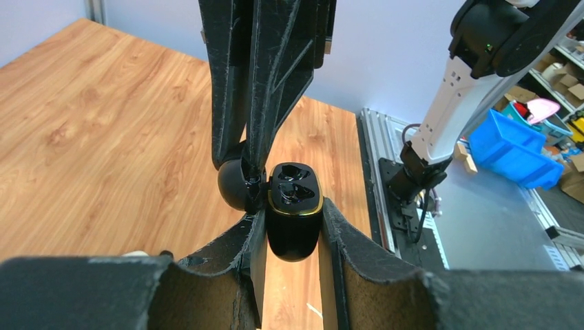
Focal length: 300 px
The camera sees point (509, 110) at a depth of 131.7 in.
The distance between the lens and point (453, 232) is 25.5 in.
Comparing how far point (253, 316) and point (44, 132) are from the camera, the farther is point (44, 132).
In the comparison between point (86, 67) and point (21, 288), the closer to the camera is point (21, 288).
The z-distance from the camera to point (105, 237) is 15.4 in.
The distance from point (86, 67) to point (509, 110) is 156.4 in.
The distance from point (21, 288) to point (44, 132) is 22.3 in.
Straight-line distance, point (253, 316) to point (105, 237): 15.3 in.
